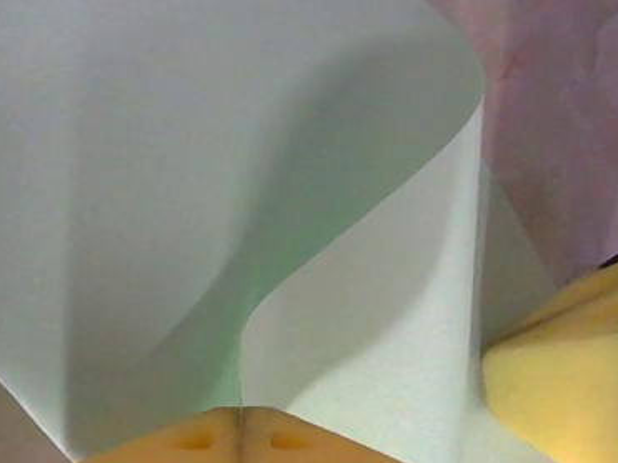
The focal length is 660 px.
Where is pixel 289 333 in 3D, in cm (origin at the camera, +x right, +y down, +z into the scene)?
(-0.4, 1.7, 11.1)

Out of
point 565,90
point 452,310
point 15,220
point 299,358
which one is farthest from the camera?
point 565,90

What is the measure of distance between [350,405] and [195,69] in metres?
0.06

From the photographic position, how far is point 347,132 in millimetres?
120

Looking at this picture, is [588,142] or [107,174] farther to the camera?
[588,142]

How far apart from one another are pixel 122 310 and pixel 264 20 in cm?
5.4

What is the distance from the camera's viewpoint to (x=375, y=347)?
12.1cm

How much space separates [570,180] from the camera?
16.4 centimetres

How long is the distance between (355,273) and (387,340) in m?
0.01

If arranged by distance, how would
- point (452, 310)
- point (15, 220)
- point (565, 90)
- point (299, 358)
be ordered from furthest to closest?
point (565, 90)
point (452, 310)
point (299, 358)
point (15, 220)

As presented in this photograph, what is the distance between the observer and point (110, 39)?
0.09 meters

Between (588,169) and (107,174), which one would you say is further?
(588,169)

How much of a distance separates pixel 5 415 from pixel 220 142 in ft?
0.17

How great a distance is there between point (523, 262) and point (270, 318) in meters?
0.07

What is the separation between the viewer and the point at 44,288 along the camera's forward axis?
0.284 ft

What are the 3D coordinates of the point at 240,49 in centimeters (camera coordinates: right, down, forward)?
(-1.1, -3.0, 10.7)

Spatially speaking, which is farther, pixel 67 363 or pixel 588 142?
pixel 588 142

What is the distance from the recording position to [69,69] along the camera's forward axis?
0.09 m

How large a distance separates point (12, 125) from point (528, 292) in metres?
0.12

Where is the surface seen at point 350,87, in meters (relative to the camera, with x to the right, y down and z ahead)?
(0.008, -0.027, 0.121)

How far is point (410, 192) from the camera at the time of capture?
129 millimetres

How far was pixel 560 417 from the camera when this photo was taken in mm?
123

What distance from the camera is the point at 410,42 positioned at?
0.433 ft
